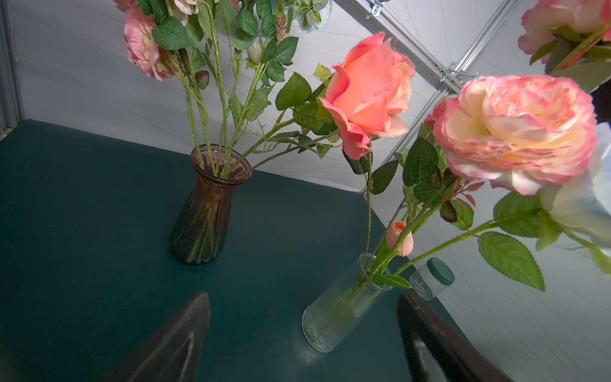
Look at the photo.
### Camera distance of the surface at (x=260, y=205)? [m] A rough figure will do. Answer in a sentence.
Measured from the camera, the surface at (x=260, y=205) is 0.65 meters away.

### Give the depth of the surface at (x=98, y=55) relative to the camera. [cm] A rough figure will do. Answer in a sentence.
The distance from the camera to the surface at (x=98, y=55) is 47 centimeters.

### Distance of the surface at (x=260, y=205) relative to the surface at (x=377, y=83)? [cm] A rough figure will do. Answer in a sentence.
Going straight from the surface at (x=377, y=83) to the surface at (x=260, y=205) covers 56 centimeters.

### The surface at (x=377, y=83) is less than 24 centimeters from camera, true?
Yep.

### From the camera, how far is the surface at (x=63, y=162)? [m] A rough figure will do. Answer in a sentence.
The surface at (x=63, y=162) is at a depth of 0.45 meters.

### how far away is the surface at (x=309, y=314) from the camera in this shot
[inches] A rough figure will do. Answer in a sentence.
The surface at (x=309, y=314) has a depth from the camera of 17 inches.

